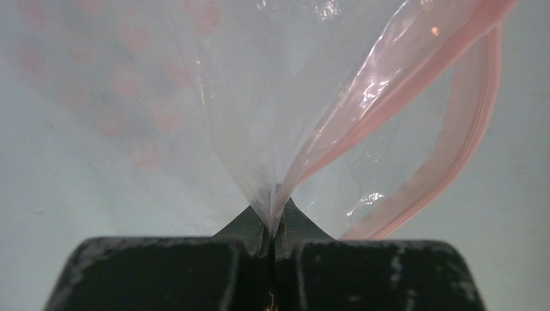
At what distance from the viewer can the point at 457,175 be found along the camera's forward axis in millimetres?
207

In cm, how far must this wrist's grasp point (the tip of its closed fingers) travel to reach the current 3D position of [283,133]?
7.4

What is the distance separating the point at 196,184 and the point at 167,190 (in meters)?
0.028

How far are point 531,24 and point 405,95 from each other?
8.6 centimetres

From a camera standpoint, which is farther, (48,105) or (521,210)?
(48,105)

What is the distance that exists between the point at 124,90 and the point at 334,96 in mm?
166

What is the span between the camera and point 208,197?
0.781 ft

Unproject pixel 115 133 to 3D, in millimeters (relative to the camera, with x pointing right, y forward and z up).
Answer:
(-137, 235, 19)

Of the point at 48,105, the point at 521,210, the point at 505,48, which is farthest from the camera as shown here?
the point at 48,105

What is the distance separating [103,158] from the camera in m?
0.243

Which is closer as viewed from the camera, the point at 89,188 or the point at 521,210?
the point at 521,210

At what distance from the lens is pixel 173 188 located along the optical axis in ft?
0.791

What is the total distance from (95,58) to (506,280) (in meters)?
0.375

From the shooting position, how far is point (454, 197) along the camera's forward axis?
0.696ft

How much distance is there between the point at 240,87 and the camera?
0.208 m

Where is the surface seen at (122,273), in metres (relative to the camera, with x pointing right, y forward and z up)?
(-0.018, 0.032, -0.014)

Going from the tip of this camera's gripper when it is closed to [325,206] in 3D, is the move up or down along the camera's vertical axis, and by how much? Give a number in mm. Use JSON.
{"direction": "down", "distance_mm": 22}

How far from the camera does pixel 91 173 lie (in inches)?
9.77

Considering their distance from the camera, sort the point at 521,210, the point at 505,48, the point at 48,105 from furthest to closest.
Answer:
the point at 48,105 > the point at 521,210 > the point at 505,48

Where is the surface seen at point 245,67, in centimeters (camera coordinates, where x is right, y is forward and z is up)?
(-2.3, 20.4, 6.5)

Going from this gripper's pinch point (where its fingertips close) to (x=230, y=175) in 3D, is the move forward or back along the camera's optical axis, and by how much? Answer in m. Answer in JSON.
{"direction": "forward", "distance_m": 0.078}

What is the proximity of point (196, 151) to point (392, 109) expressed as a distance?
0.154 meters

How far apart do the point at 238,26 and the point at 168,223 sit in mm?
177

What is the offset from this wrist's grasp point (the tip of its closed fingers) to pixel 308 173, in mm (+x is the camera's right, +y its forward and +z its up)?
(26, 70, 5)

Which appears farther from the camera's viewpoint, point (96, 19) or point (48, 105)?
point (48, 105)

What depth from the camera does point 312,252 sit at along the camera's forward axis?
3.4 cm

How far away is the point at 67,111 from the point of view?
23.5 centimetres
